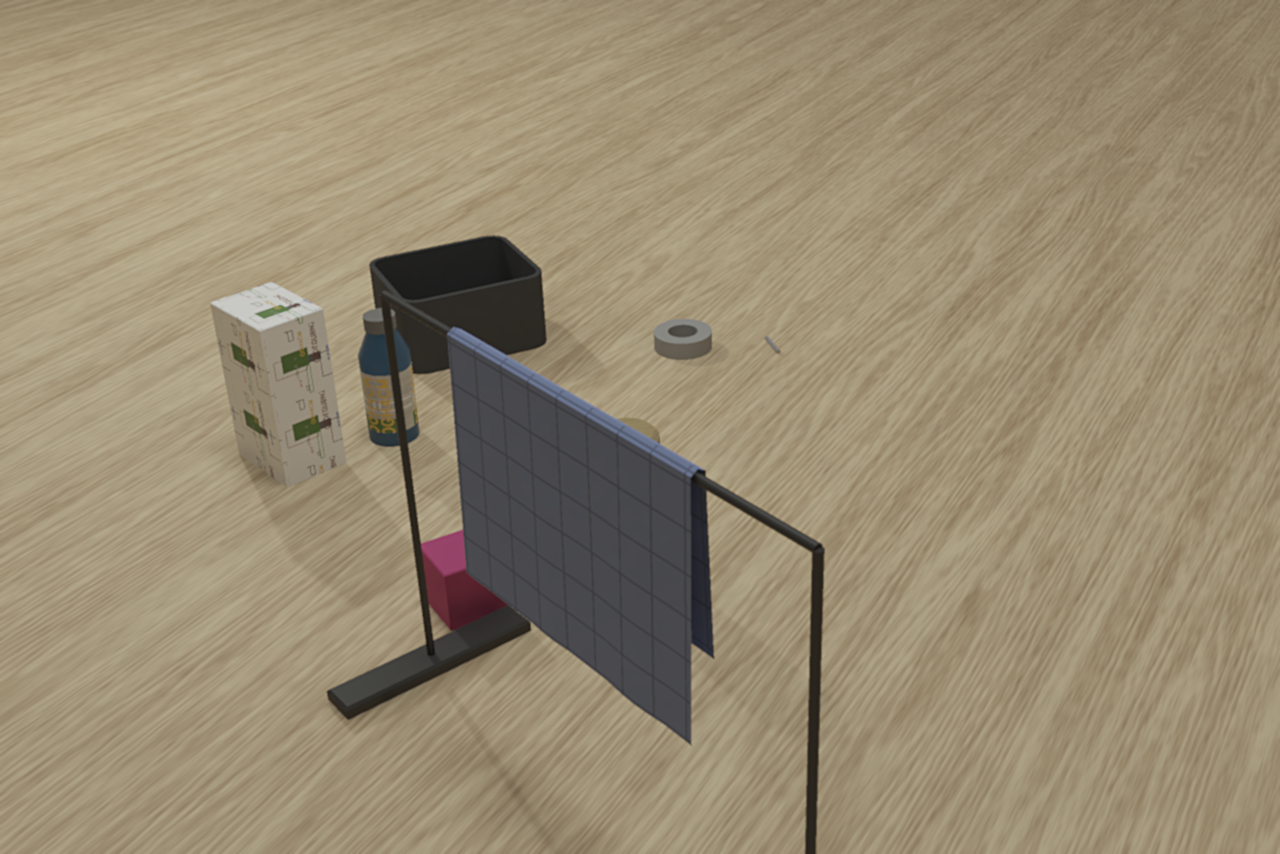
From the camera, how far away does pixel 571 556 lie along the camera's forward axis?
33.91 inches

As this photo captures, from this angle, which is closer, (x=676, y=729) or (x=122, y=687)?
(x=676, y=729)

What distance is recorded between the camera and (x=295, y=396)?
1.318 meters

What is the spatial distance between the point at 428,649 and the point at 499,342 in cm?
52.9

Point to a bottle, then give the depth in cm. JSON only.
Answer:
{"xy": [381, 382], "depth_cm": 137.3}

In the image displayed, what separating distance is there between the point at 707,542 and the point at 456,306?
807mm

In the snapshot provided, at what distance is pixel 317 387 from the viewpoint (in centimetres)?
133.1

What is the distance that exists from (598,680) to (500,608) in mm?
117

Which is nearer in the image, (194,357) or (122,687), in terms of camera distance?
(122,687)

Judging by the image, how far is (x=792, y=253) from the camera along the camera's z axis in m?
1.792

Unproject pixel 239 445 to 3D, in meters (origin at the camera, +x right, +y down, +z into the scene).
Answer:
(-0.379, 0.017, 1.395)

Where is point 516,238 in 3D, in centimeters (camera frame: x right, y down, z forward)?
(-15.6, -23.9, 186.9)

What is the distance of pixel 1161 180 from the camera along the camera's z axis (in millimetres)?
1967

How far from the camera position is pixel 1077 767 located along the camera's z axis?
0.987 meters

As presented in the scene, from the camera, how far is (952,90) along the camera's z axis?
7.759 feet

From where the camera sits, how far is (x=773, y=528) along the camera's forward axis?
70.1 cm

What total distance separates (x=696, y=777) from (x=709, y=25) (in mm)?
2062

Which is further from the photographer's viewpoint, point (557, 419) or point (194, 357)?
point (194, 357)
